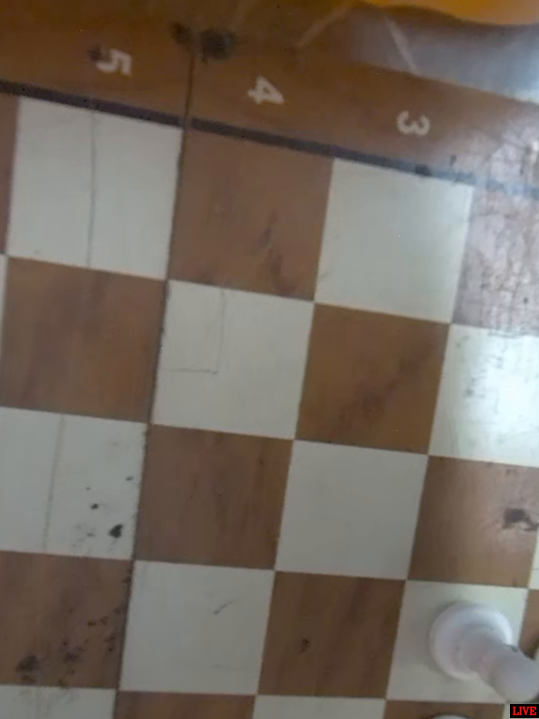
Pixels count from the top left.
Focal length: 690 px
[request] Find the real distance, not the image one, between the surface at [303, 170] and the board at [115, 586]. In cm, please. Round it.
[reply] 8
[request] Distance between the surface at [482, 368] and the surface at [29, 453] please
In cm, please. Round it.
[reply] 8
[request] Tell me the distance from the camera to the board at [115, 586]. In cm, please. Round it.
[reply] 12
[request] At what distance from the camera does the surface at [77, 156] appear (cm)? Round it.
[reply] 13
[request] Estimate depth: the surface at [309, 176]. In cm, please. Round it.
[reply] 13
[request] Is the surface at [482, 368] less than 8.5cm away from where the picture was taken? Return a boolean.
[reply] false
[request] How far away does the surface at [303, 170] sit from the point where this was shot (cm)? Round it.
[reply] 13
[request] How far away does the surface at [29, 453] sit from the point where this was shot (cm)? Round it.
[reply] 12
